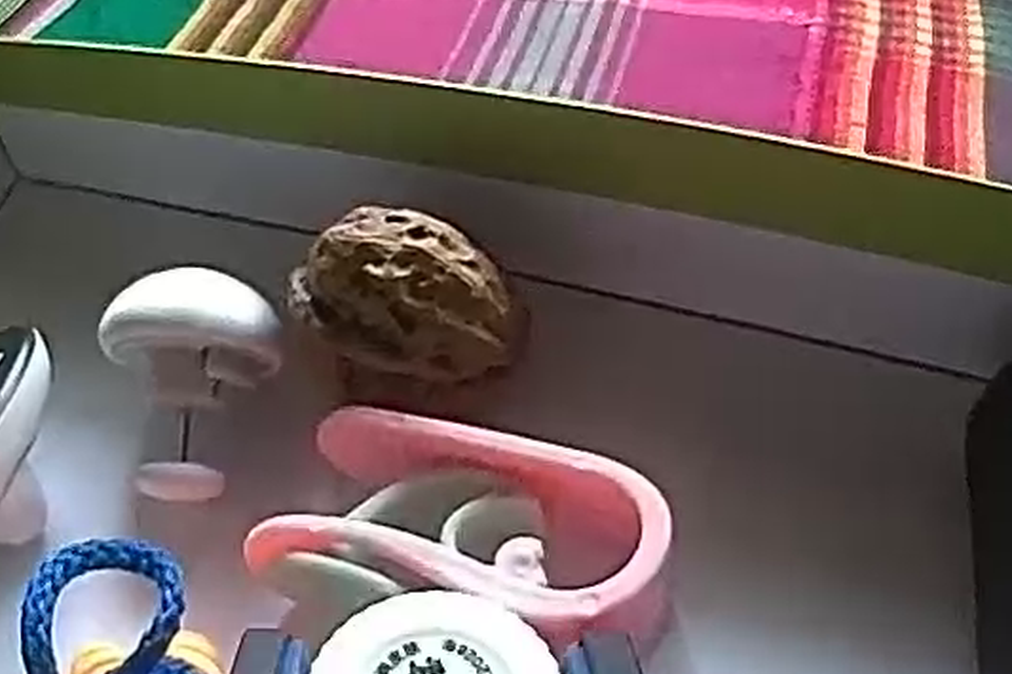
To fit around the walnut, the fingers should spread 22 millimeters.
The depth of the pink clip is 130 millimeters.
The actual distance between the walnut at (414, 312) and the pink clip at (595, 502) is close to 32 millimeters.
